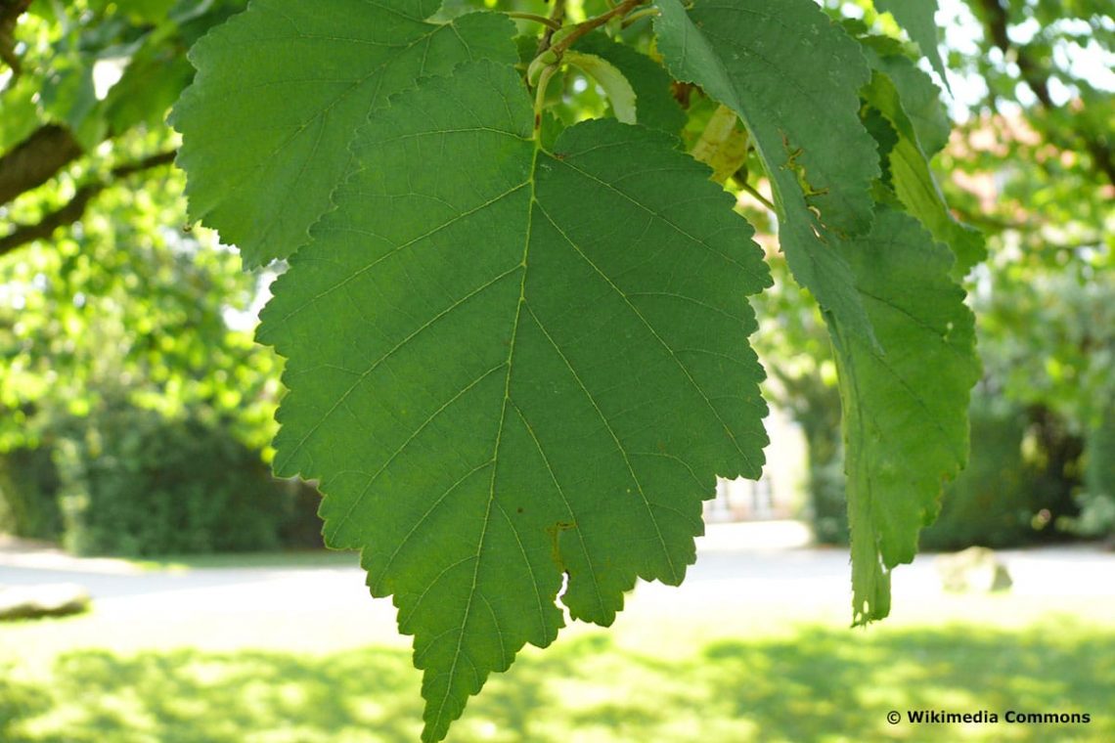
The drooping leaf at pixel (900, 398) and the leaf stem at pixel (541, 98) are 127 millimetres apart.
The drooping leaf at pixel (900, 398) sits 483 millimetres from the camera.
